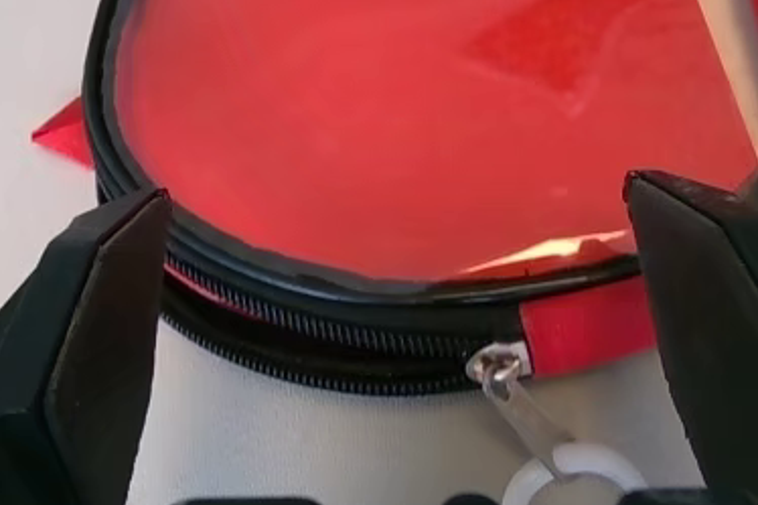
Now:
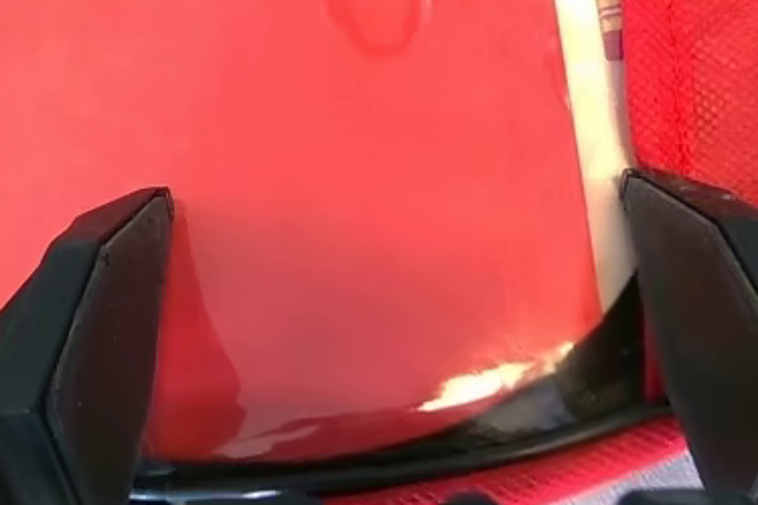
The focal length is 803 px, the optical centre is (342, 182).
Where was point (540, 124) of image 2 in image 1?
[692, 55]
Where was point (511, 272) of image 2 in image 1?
[688, 164]
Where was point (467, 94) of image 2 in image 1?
[629, 45]
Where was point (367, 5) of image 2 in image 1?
out of view
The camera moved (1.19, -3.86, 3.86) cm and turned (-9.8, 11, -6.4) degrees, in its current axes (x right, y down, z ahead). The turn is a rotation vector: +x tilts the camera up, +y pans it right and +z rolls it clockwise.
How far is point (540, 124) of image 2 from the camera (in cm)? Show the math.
In image 1: (692, 55)
Lens distortion: small
Without the rotation = (692, 55) rotated by (9.8, -11, 6.4) degrees = (549, -47)
Shift in y = -47 − 124 = -171 px
Pixels from centre = -47 − 182 = -229 px
Depth = (focal length × move down − pixels from centre × move ahead) ÷ shift = (803 × (-3.86) − (-229) × 3.86) ÷ (-171) = (-3099.58 − (-883.94)) ÷ (-171) = -2215.64 ÷ (-171) = 13.0 cm
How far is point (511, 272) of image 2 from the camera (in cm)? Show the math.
In image 1: (688, 164)
Lens distortion: small
Without the rotation = (688, 164) rotated by (9.8, -11, 6.4) degrees = (528, 59)
Shift in y = 59 − 272 = -213 px
Pixels from centre = 59 − 182 = -123 px
Depth = (focal length × move down − pixels from centre × move ahead) ÷ shift = (803 × (-3.86) − (-123) × 3.86) ÷ (-213) = (-3099.58 − (-474.78)) ÷ (-213) = -2624.8 ÷ (-213) = 12.3 cm
